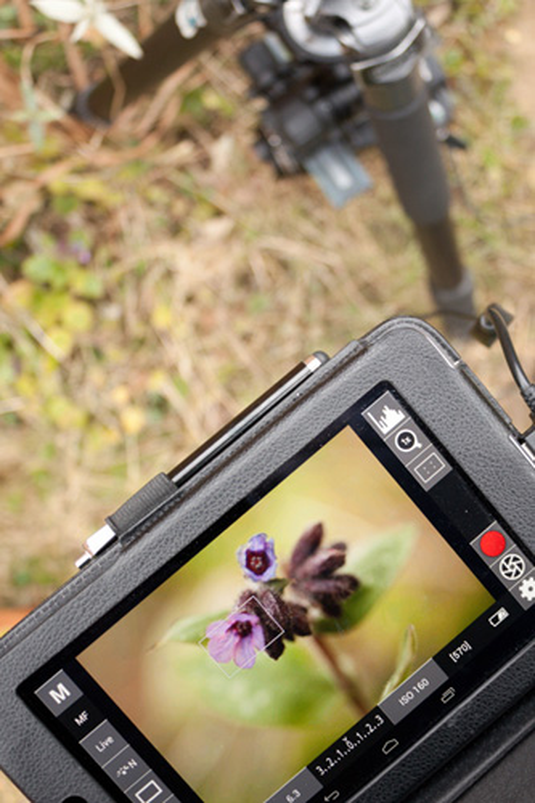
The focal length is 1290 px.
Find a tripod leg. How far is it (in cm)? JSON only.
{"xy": [423, 187], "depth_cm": 75.3}
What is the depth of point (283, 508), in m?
0.59
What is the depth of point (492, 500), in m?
0.58
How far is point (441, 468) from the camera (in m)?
0.58
